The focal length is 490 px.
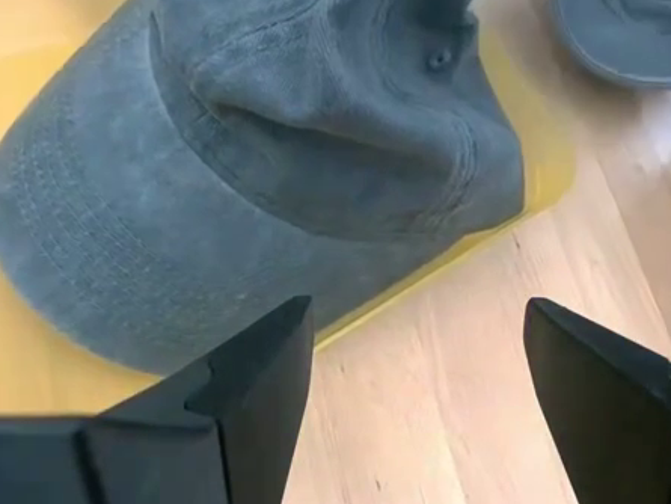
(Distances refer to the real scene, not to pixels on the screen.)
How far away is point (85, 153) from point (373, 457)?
0.157 m

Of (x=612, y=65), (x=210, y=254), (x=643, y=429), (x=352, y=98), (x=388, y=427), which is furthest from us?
(x=612, y=65)

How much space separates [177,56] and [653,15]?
0.324 meters

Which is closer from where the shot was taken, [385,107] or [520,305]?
[385,107]

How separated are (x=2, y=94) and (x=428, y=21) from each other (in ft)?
0.598

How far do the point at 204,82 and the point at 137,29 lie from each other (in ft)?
0.209

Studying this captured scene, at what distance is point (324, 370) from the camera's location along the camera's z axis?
0.210 metres

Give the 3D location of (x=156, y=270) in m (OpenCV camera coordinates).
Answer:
(-0.058, 0.006, 0.163)

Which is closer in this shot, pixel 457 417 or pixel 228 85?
pixel 228 85

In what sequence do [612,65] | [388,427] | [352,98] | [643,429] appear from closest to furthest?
[643,429]
[352,98]
[388,427]
[612,65]

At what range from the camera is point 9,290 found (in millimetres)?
195

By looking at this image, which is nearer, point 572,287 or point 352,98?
point 352,98

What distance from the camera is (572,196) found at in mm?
271

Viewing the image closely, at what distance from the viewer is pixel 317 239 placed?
16.9 cm

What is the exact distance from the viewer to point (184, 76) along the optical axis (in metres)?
0.134

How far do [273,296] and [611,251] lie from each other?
0.659 ft

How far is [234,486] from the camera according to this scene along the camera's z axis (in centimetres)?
6.5

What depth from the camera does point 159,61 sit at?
0.526 feet

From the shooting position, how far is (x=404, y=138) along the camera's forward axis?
139 mm

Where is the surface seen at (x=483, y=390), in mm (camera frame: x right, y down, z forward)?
(69, 64, 222)

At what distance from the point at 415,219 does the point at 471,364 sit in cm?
9.1

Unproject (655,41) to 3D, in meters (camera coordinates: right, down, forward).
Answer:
(0.206, -0.136, 0.296)

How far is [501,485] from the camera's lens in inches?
8.25
